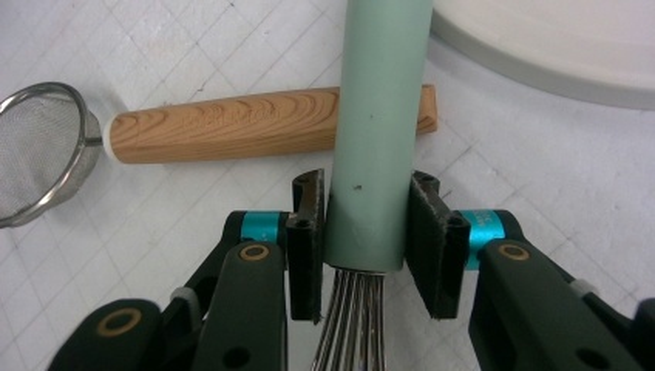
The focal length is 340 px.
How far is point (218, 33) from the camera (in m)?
0.15
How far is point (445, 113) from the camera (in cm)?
11.3
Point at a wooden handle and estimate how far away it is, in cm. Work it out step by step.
Pixel: (280, 122)
Edge pixels: (222, 100), (227, 158)
Span in pixels = √((227 - 222)² + (158 - 100)²) = 58 px
True span ≈ 2.0 cm
Distance = focal length · true span / span in pixels = 340 · 2.0 / 58 = 11.7 cm
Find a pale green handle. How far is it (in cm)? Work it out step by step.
Pixel: (388, 23)
Edge pixels: (337, 128), (415, 137)
Span in pixels = √((415 - 337)² + (137 - 128)²) = 79 px
True span ≈ 1.9 cm
Distance = focal length · true span / span in pixels = 340 · 1.9 / 79 = 8.2 cm
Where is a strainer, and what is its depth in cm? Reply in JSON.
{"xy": [51, 139], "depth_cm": 17.6}
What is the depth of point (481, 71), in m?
0.11
